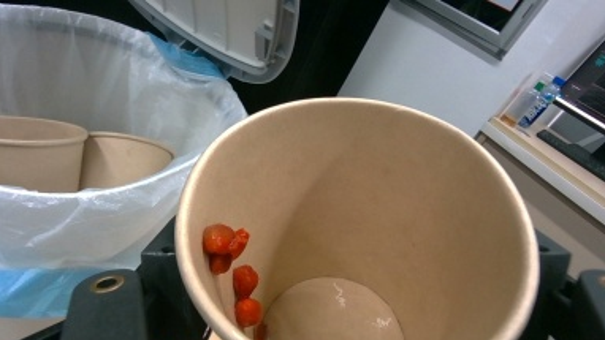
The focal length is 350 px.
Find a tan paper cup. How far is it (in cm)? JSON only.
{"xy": [374, 203], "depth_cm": 12.5}
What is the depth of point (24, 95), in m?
0.28
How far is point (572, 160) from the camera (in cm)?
129.7
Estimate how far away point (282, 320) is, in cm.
14.3
